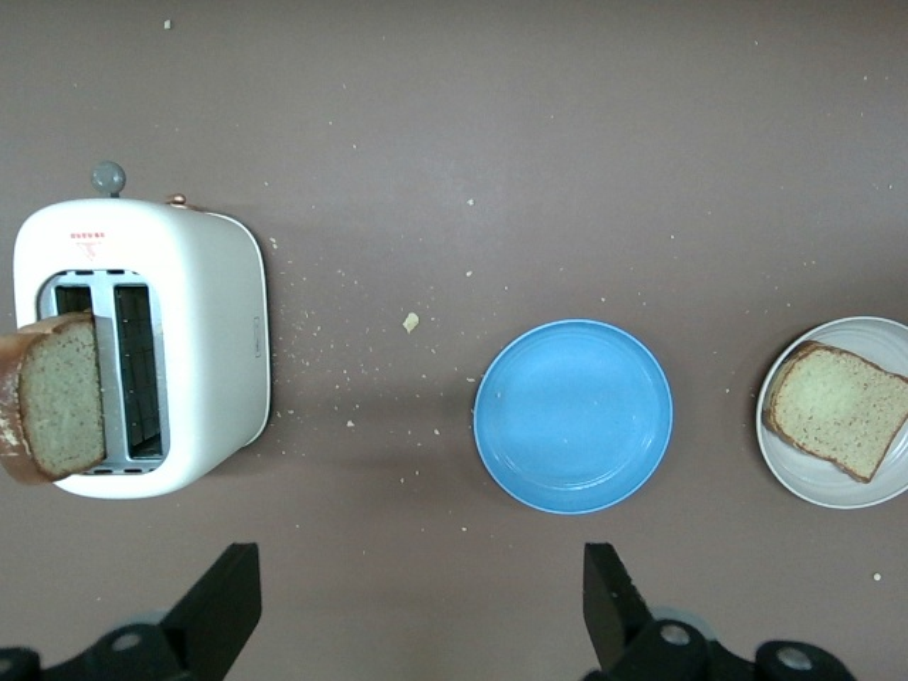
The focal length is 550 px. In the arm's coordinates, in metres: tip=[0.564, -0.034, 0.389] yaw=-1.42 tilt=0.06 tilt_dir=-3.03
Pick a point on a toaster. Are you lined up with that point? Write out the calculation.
Toaster: pixel (168, 275)
Spot straight below the gripper: (449, 349)
Error right in the picture ≈ -0.194 m
Error up in the picture ≈ 0.081 m
Picture right, in the arm's axes = (cos(yaw), sin(yaw)) = (cos(-1.42), sin(-1.42)) = (0.150, -0.989)
Picture up, in the arm's axes = (-sin(yaw), cos(yaw)) = (0.989, 0.150)
Move = error right * picture right + error up * picture up = -0.194 * (0.150, -0.989) + 0.081 * (0.989, 0.150) = (0.051, 0.204) m
Target = tip + move = (0.564, -0.034) + (0.051, 0.204) = (0.615, 0.170) m
Length of the move = sqrt(0.051^2 + 0.204^2) = 0.210 m
Lined up (within 0.02 m)? 0.210 >= 0.02, so no
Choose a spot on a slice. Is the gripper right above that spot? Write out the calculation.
Slice: pixel (51, 417)
Spot straight below the gripper: (449, 349)
Error right in the picture ≈ -0.251 m
Error up in the picture ≈ -0.007 m
Picture right, in the arm's axes = (cos(yaw), sin(yaw)) = (cos(-1.42), sin(-1.42)) = (0.150, -0.989)
Picture up, in the arm's axes = (-sin(yaw), cos(yaw)) = (0.989, 0.150)
Move = error right * picture right + error up * picture up = -0.251 * (0.150, -0.989) + (-0.007) * (0.989, 0.150) = (-0.045, 0.247) m
Target = tip + move = (0.564, -0.034) + (-0.045, 0.247) = (0.519, 0.213) m
Length of the move = sqrt((-0.045)^2 + 0.247^2) = 0.251 m
Lined up (within 0.02 m)? 0.251 >= 0.02, so no
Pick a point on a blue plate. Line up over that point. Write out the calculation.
Blue plate: pixel (572, 414)
Spot straight below the gripper: (449, 349)
Error right in the picture ≈ 0.124 m
Error up in the picture ≈ -0.070 m
Picture right, in the arm's axes = (cos(yaw), sin(yaw)) = (cos(-1.42), sin(-1.42)) = (0.150, -0.989)
Picture up, in the arm's axes = (-sin(yaw), cos(yaw)) = (0.989, 0.150)
Move = error right * picture right + error up * picture up = 0.124 * (0.150, -0.989) + (-0.070) * (0.989, 0.150) = (-0.051, -0.133) m
Target = tip + move = (0.564, -0.034) + (-0.051, -0.133) = (0.513, -0.167) m
Length of the move = sqrt((-0.051)^2 + (-0.133)^2) = 0.142 m
Lined up before moving (within 0.02 m)? 0.142 >= 0.02, so no
